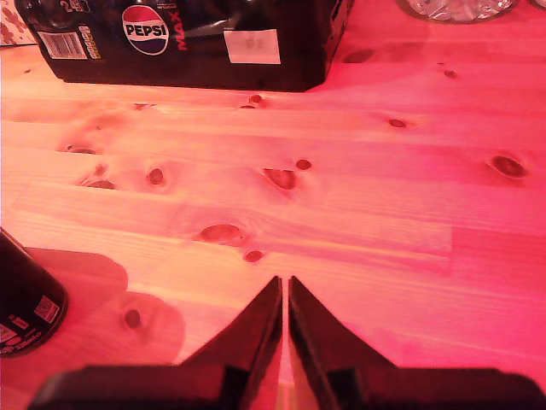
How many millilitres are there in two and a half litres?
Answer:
There are 2,500 millilitres in two and a half litres.
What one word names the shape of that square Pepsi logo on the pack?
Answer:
Round
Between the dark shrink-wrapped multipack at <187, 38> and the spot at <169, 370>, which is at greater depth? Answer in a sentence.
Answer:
From the camera's viewpoint, the farther of the dark shrink-wrapped multipack at <187, 38> and the spot at <169, 370> is the dark shrink-wrapped multipack at <187, 38>.
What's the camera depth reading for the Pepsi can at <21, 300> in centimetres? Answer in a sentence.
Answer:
The Pepsi can at <21, 300> has a depth from the camera of 26 centimeters.
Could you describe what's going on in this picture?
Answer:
A knotty wooden surface is lit with a reddish-pink glow, with a dark Pepsi Max pack at the back and a dark cylindrical can at the left edge. Parts of something clear and shiny show at the top right corner. Two dark gripper fingers reach in from the bottom.
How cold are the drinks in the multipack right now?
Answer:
I can't tell how cold the drinks are from a photo.
